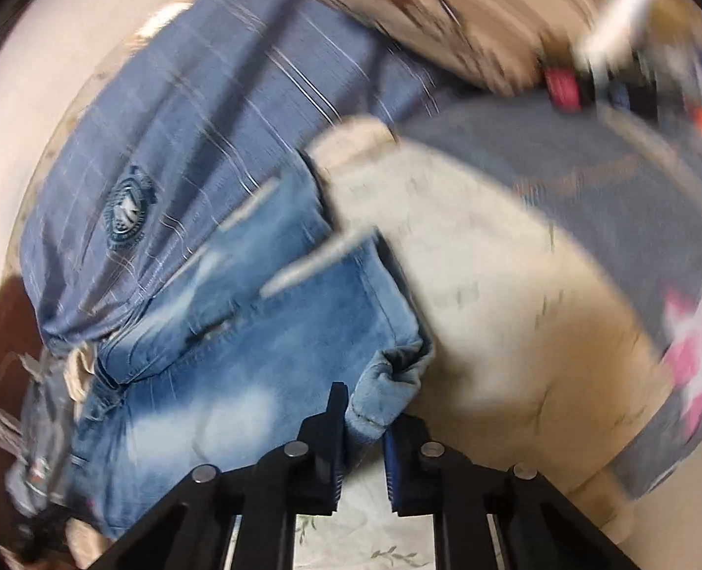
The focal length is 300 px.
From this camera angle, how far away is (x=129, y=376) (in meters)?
0.304

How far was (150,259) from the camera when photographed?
18.72 inches

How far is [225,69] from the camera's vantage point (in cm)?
35.8

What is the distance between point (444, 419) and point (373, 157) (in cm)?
27.2

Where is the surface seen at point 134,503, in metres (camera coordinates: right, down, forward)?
(-0.248, 0.236, 0.203)

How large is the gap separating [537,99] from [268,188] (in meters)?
0.374

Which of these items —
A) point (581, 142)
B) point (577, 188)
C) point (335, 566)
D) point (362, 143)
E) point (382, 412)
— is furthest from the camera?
point (362, 143)

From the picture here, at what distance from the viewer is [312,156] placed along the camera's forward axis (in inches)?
14.47

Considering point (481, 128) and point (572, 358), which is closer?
point (572, 358)

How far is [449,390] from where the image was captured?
0.141m

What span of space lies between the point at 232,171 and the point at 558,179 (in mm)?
433

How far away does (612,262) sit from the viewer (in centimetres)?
12.5

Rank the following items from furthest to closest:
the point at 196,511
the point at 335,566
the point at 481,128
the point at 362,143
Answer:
the point at 362,143, the point at 481,128, the point at 335,566, the point at 196,511

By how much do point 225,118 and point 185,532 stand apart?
1.640 feet

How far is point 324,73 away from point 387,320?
402 mm

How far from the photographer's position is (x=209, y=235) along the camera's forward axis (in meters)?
0.447

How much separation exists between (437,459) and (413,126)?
1.184 feet

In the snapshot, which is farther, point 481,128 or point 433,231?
point 481,128

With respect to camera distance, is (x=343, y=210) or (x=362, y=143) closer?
(x=343, y=210)

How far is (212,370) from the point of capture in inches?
9.50

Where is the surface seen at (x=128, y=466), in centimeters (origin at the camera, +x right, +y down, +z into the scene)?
(-27.5, 21.2, 24.1)

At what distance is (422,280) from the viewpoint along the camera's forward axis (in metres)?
0.186

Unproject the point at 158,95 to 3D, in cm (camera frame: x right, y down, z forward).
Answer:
(-34.0, -34.4, 37.4)
